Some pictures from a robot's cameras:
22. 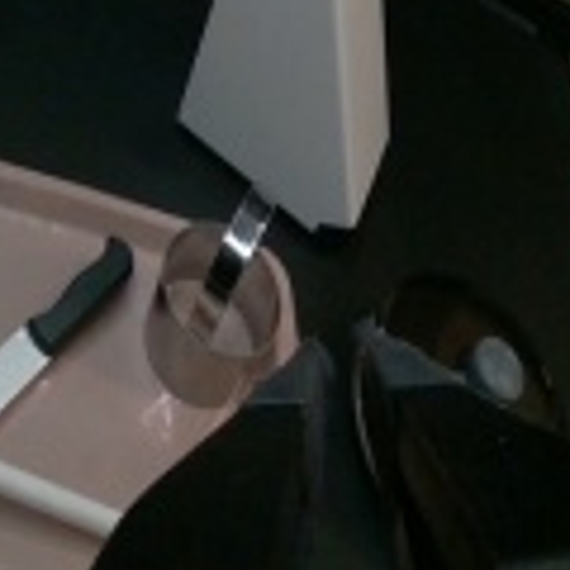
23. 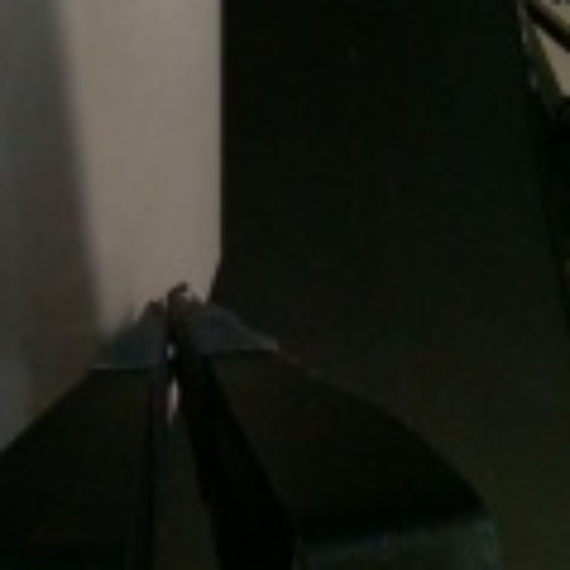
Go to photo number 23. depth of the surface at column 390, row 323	29.4 cm
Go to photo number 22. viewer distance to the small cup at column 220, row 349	32.3 cm
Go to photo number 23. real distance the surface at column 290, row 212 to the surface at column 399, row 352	5.7 cm
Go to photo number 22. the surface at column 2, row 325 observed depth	32.8 cm
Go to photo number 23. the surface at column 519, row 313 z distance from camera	34.4 cm
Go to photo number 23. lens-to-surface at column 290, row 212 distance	28.0 cm
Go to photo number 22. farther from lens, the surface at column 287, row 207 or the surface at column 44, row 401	The surface at column 287, row 207
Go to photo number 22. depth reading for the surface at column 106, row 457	31.6 cm
